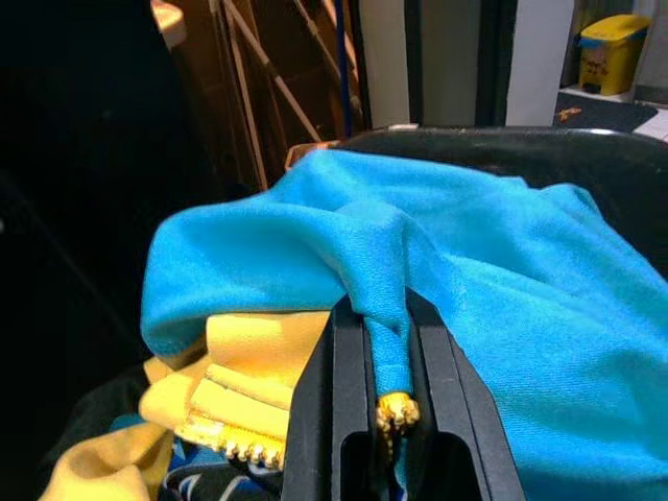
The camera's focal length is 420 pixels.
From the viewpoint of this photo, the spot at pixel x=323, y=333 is 9.2cm away.
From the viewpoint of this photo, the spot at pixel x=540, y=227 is 14.7cm away.
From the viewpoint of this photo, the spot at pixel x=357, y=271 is 9.3cm away.
